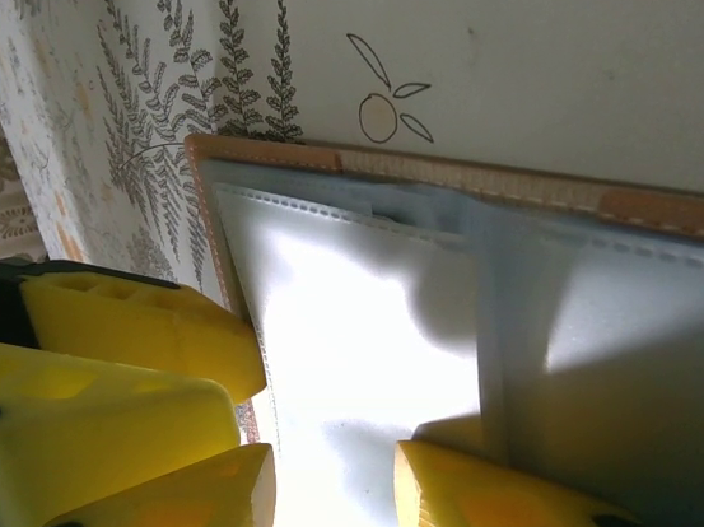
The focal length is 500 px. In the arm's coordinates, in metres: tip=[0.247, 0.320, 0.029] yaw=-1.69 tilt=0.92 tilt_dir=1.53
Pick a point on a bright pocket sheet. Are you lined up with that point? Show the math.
Bright pocket sheet: pixel (353, 353)
Going straight down, the gripper lands at: (386, 432)
Gap right in the picture ≈ -0.009 m
Gap up in the picture ≈ 0.015 m
Picture right, in the arm's axes = (cos(yaw), sin(yaw)) = (cos(-1.69), sin(-1.69)) = (-0.119, -0.993)
Picture up, in the arm's axes = (-sin(yaw), cos(yaw)) = (0.993, -0.119)
Move = gap right × picture right + gap up × picture up = -0.009 × (-0.119, -0.993) + 0.015 × (0.993, -0.119) = (0.016, 0.007) m
Target = tip + move = (0.247, 0.320) + (0.016, 0.007) = (0.263, 0.327) m
Distance to move = √(0.016² + 0.007²) = 0.017 m
Lined up (within 0.02 m)? 0.017 < 0.02, so yes
